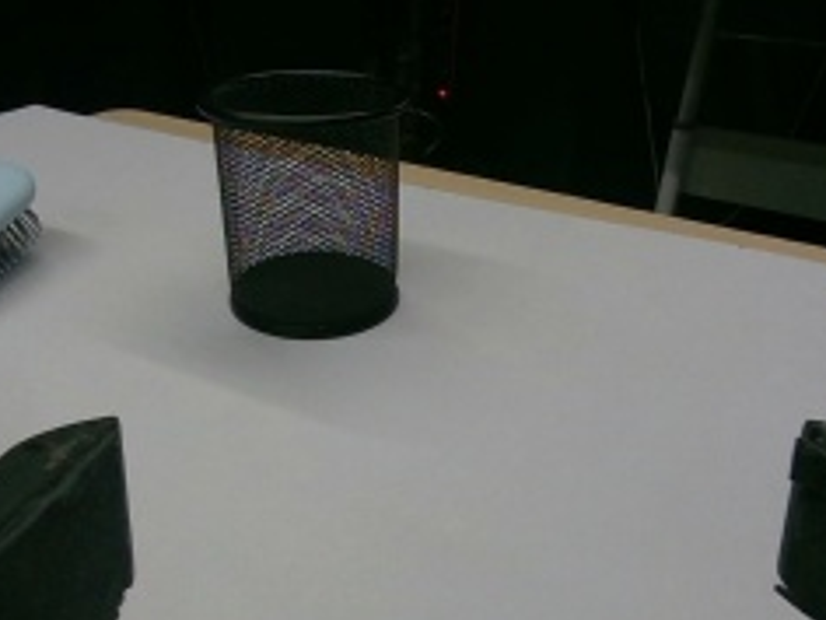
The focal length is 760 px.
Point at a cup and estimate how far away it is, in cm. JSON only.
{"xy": [302, 120], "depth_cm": 28.5}
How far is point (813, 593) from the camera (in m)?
0.09
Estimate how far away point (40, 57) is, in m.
1.36
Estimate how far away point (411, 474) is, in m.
0.27
